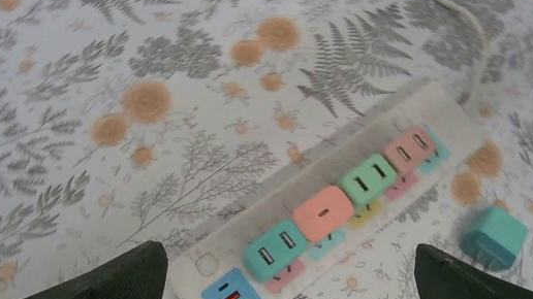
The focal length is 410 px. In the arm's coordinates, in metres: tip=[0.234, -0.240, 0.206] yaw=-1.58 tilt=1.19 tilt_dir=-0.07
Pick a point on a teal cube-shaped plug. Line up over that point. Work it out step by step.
Teal cube-shaped plug: pixel (494, 237)
Where the gripper would land: (259, 292)
Offset right in the picture ≈ 0.202 m
Offset up in the picture ≈ 0.051 m
Picture right, in the arm's axes = (cos(yaw), sin(yaw)) = (cos(-1.58), sin(-1.58)) = (-0.009, -1.000)
Picture up, in the arm's axes = (-sin(yaw), cos(yaw)) = (1.000, -0.009)
Move = offset right * picture right + offset up * picture up = 0.202 * (-0.009, -1.000) + 0.051 * (1.000, -0.009) = (0.049, -0.202) m
Target = tip + move = (0.234, -0.240) + (0.049, -0.202) = (0.283, -0.442) m
Length of the move = sqrt(0.049^2 + (-0.202)^2) = 0.208 m
Lined up before moving (within 0.02 m)? 0.208 >= 0.02, so no
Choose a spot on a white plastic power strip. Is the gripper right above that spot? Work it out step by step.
White plastic power strip: pixel (428, 106)
Where the gripper would land: (259, 292)
Offset right in the picture ≈ 0.148 m
Offset up in the picture ≈ 0.169 m
Picture right, in the arm's axes = (cos(yaw), sin(yaw)) = (cos(-1.58), sin(-1.58)) = (-0.009, -1.000)
Picture up, in the arm's axes = (-sin(yaw), cos(yaw)) = (1.000, -0.009)
Move = offset right * picture right + offset up * picture up = 0.148 * (-0.009, -1.000) + 0.169 * (1.000, -0.009) = (0.168, -0.150) m
Target = tip + move = (0.234, -0.240) + (0.168, -0.150) = (0.402, -0.390) m
Length of the move = sqrt(0.168^2 + (-0.150)^2) = 0.225 m
Lined up (within 0.02 m)? 0.225 >= 0.02, so no
